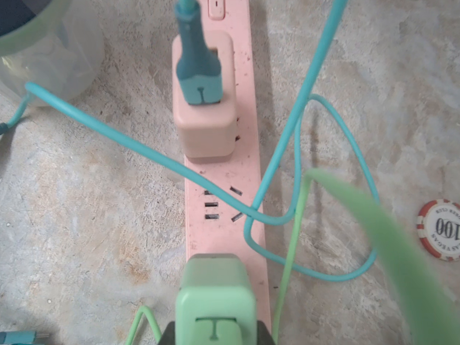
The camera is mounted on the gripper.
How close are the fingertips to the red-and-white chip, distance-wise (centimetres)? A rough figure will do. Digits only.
19
